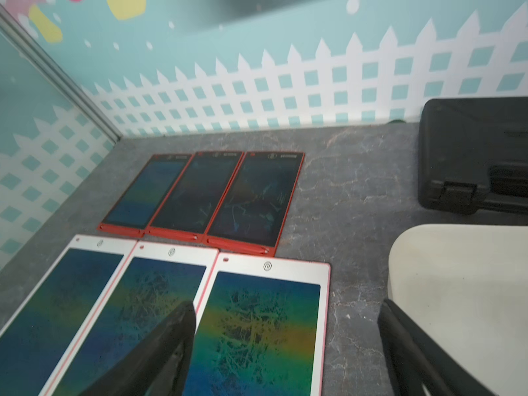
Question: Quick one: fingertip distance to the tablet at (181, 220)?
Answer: ~414mm.

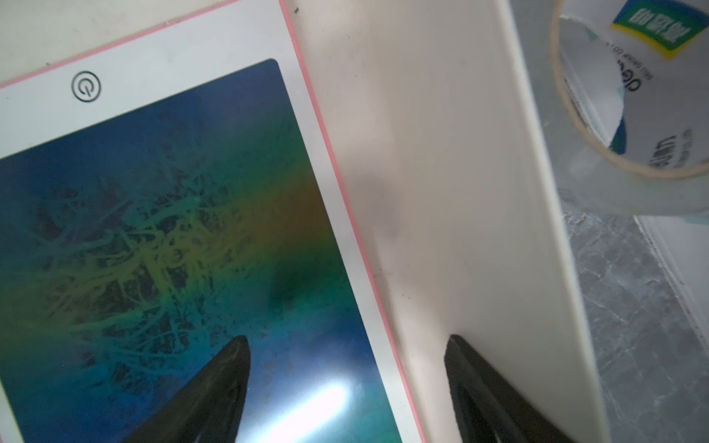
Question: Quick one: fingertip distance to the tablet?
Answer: ~95mm.

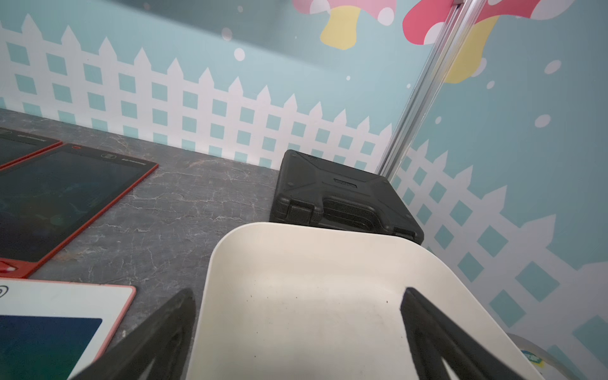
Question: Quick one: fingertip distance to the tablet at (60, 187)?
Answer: ~364mm.

